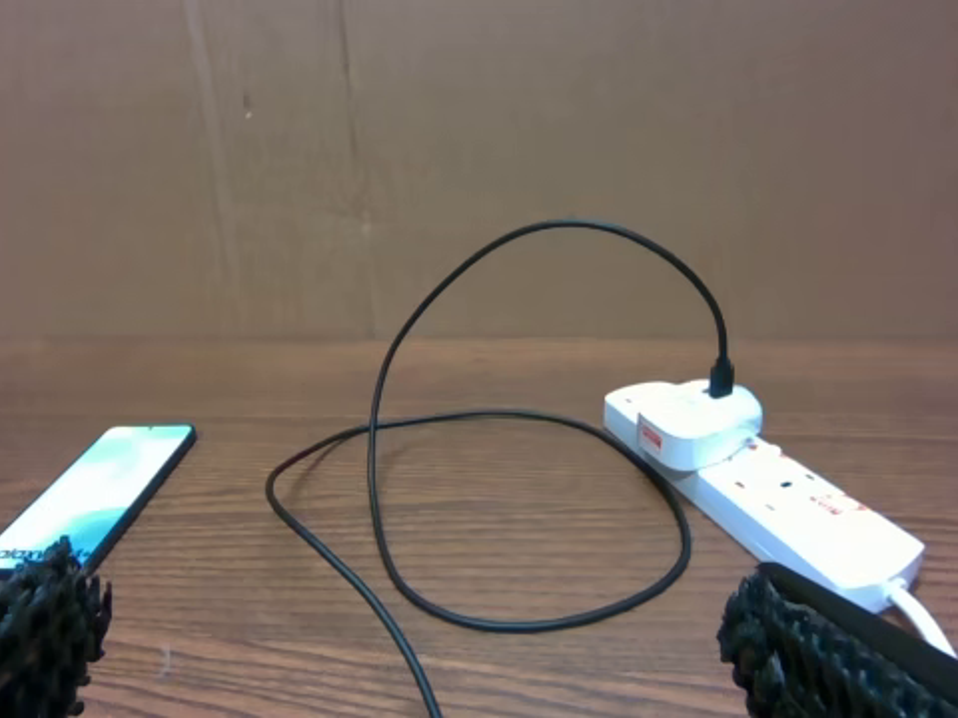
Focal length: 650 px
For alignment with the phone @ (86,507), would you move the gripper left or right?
left
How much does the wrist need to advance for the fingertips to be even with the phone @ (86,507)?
10.5 inches
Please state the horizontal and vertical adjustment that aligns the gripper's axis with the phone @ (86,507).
8.8 inches to the left and 7.5 inches down
